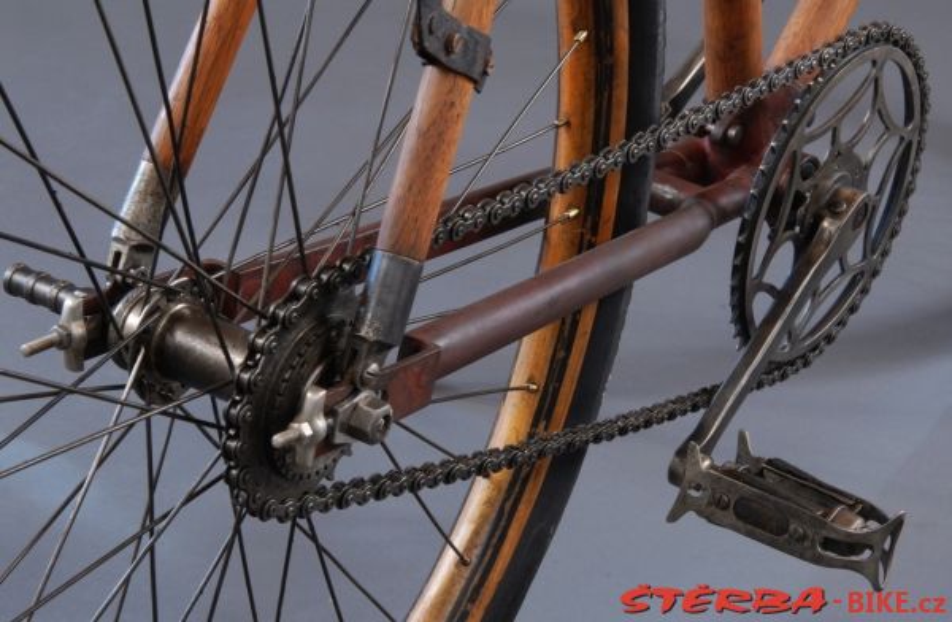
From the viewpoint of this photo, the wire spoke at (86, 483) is 103 cm away.
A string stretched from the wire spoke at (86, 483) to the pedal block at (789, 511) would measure 29 cm.
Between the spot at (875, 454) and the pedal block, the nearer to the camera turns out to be the pedal block.
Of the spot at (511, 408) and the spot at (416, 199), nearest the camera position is the spot at (416, 199).
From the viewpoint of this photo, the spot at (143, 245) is 103 cm away.
